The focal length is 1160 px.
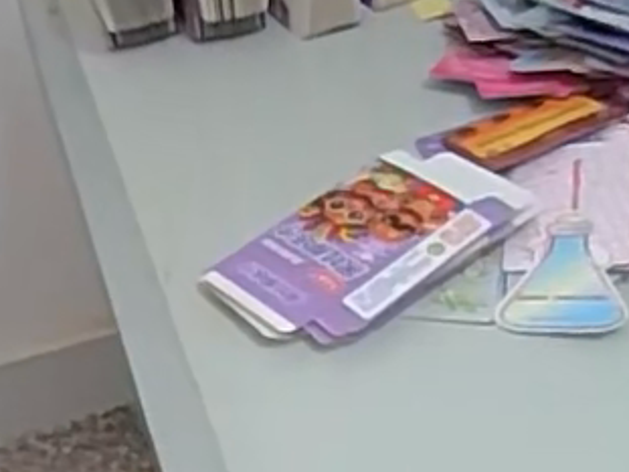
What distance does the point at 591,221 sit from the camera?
0.57m

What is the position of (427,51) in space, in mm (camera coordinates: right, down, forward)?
(75, -121, 764)

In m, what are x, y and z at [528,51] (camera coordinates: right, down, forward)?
(0.127, -0.109, 0.685)

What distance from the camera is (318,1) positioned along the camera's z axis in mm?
766

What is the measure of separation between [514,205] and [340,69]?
233 mm

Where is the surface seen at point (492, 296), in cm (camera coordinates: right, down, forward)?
(8.5, 2.9, 55.3)

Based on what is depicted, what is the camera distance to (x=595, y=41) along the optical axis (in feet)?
2.16

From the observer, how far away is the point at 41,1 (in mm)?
823

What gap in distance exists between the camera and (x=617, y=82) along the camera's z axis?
0.64 m

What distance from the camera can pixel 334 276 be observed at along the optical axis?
55.1cm

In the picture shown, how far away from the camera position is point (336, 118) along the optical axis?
0.79 m

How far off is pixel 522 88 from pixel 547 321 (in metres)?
0.19

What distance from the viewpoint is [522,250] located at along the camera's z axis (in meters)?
0.57

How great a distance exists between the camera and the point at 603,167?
1.969 ft

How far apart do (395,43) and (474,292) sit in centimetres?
26.3

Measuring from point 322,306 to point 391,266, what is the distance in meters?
0.04
